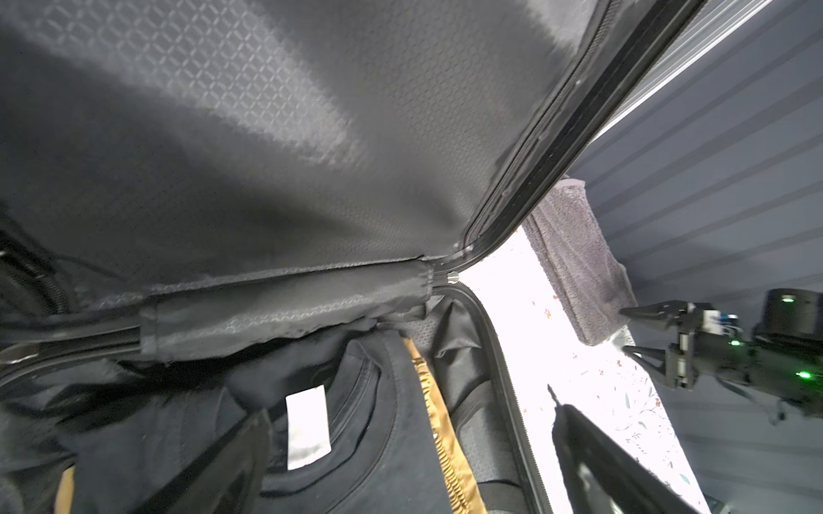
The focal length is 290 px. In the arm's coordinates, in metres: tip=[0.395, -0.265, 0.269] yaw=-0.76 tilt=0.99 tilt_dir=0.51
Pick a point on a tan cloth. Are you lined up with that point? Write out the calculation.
Tan cloth: pixel (461, 484)
Going straight down, the gripper lands at: (323, 417)
Error right in the image ~ 0.146 m
Error up in the image ~ -0.057 m
Image right, in the arm's axes = (cos(yaw), sin(yaw)) = (cos(-0.76), sin(-0.76)) = (0.725, -0.689)
Image up, in the arm's axes = (-sin(yaw), cos(yaw)) = (0.689, 0.725)
Move = error right * image right + error up * image up = 0.146 * (0.725, -0.689) + (-0.057) * (0.689, 0.725) = (0.067, -0.142) m
New position = tip + move = (0.395, -0.265) + (0.067, -0.142) = (0.462, -0.407) m
Distance to move = sqrt(0.067**2 + (-0.142)**2) = 0.157 m
Lined up (within 0.02 m)? 0.157 >= 0.02, so no
